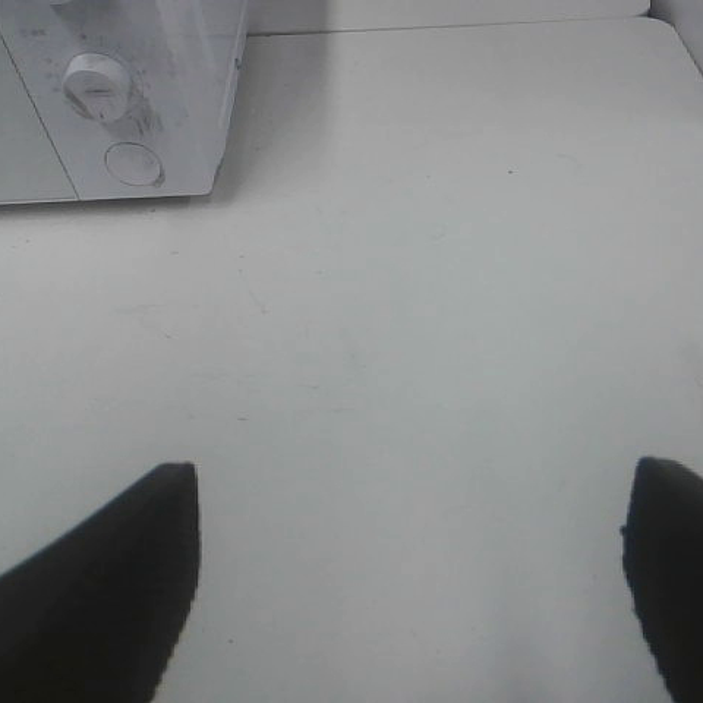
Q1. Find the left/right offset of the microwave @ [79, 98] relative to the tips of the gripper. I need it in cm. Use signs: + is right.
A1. -18.8

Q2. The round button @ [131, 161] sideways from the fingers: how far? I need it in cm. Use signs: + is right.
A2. -17.9

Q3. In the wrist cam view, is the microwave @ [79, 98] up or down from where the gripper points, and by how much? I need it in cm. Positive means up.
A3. 4.1

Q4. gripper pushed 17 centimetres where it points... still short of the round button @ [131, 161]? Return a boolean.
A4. true

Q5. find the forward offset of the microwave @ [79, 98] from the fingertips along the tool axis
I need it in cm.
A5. 35.5

